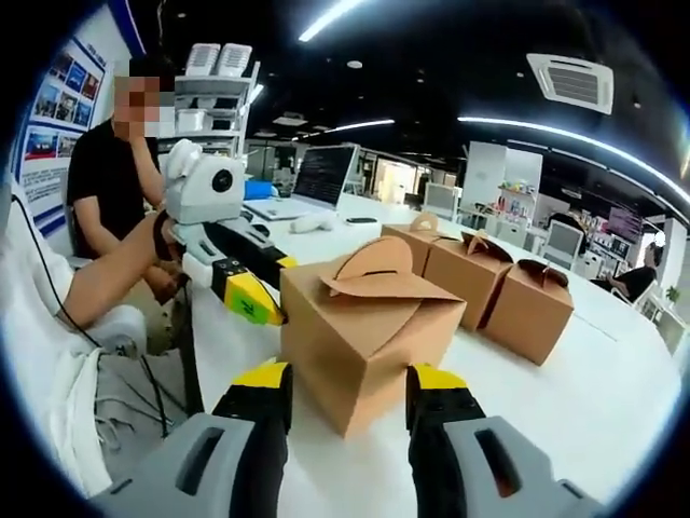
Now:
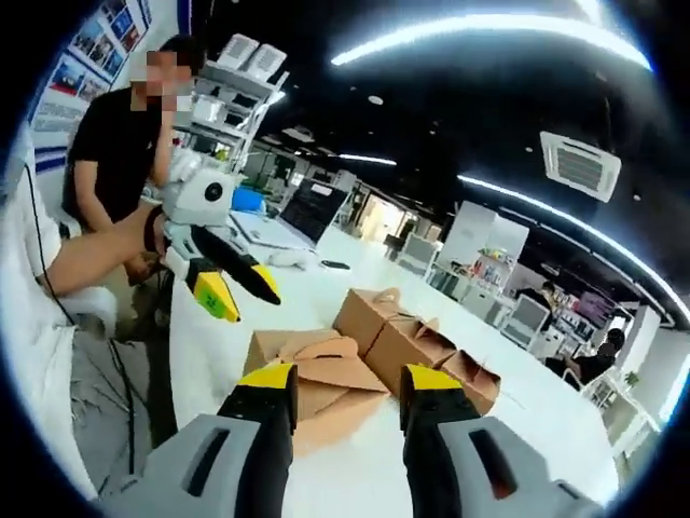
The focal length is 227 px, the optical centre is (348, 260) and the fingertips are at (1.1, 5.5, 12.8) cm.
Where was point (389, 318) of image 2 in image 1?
[433, 241]
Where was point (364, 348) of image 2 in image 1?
[418, 270]
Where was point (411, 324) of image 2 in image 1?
[458, 244]
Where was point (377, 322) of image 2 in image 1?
[422, 247]
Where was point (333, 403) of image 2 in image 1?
[407, 323]
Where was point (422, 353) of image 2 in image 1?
[480, 267]
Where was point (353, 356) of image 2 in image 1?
[409, 273]
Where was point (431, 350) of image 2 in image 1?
[489, 263]
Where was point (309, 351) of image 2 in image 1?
[350, 265]
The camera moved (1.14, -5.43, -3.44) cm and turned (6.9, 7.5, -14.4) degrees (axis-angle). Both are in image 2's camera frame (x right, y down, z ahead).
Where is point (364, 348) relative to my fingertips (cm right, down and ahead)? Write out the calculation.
Match in image 1: (418, 270)
Lens distortion: too large to triangulate
Depth by eye ≈ 34.3 cm
Right of the camera ≈ 2.6 cm
Down from the camera ≈ 14.0 cm
Offset = (right, down, depth) − fingertips = (2.6, 14.0, 34.3) − (1.1, 5.5, 12.8) = (1.5, 8.5, 21.5) cm
Between the fingers? no
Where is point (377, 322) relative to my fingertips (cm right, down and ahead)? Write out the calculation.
Match in image 1: (422, 247)
Lens distortion: small
Without the rotation = (422, 247) rotated by (-6.9, -7.5, 14.4) degrees = (388, 289)
Disparity in y = 289 − 322 = -33 px
Pixels from centre = 289 − 260 = 29 px
Depth = (focal length × move down − pixels from centre × move ahead) ÷ disparity = (227 × (-5.43) − 29 × (-3.44)) ÷ (-33) = (-1232.61 − (-99.76)) ÷ (-33) = -1132.85 ÷ (-33) = 34.3 cm
Right of the camera ≈ 4.6 cm
Down from the camera ≈ 9.6 cm
Offset = (right, down, depth) − fingertips = (4.6, 9.6, 34.3) − (1.1, 5.5, 12.8) = (3.5, 4.1, 21.5) cm
Between the fingers? no
